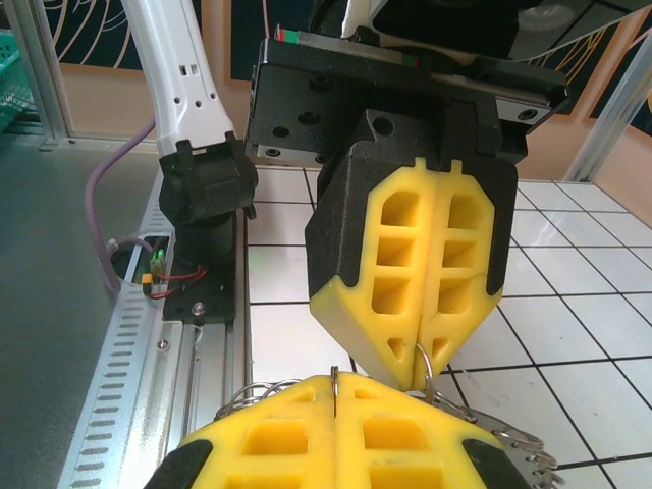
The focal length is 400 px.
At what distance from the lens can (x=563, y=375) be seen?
16.63 inches

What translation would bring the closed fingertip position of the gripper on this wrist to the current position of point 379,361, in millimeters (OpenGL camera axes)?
(13, 3, -20)

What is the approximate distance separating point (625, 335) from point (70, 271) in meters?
0.646

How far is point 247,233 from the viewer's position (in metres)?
0.527

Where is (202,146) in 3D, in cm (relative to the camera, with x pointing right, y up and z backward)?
(-11.4, 9.5, -37.2)

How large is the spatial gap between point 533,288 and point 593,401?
0.527 ft

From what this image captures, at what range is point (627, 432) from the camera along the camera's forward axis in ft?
1.247

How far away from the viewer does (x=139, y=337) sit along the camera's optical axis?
38.2 cm

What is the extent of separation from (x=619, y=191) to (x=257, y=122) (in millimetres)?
922

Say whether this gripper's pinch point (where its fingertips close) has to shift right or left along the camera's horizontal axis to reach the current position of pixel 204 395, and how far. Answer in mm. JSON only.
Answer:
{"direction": "left", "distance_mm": 107}

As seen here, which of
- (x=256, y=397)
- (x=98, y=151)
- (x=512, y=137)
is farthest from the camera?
(x=98, y=151)

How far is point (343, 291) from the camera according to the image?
105mm

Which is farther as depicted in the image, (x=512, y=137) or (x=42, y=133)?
(x=42, y=133)

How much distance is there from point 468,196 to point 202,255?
364 mm

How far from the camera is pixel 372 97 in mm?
114

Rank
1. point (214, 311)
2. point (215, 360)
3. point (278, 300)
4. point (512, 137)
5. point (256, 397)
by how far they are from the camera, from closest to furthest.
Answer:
1. point (512, 137)
2. point (256, 397)
3. point (215, 360)
4. point (214, 311)
5. point (278, 300)

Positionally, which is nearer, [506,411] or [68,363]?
[68,363]

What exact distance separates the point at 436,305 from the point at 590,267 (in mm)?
593

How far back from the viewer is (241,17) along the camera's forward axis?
0.598 m

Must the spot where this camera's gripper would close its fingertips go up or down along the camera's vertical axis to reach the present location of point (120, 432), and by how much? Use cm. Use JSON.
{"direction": "down", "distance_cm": 11.0}

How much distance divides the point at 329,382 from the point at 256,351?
320 mm

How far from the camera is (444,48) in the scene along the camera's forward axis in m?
0.113

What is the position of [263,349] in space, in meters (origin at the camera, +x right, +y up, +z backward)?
(-0.061, -0.099, -0.392)

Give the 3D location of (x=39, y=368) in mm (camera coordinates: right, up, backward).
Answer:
(-247, -103, -344)

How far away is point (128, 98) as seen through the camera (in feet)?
2.128

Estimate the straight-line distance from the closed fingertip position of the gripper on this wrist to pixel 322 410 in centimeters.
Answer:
2.1

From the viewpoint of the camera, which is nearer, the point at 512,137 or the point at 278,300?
the point at 512,137
